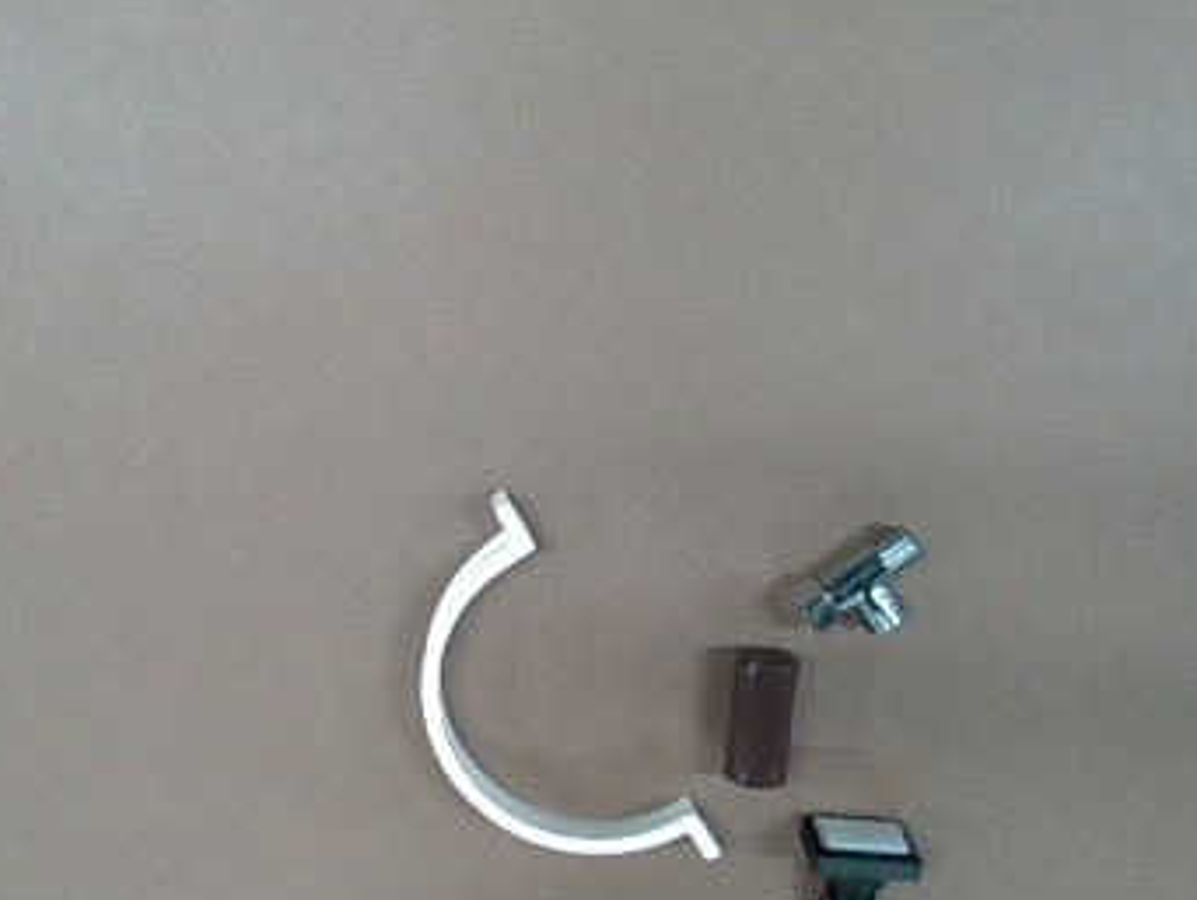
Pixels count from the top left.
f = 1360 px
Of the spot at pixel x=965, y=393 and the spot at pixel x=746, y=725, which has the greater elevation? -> The spot at pixel x=746, y=725.
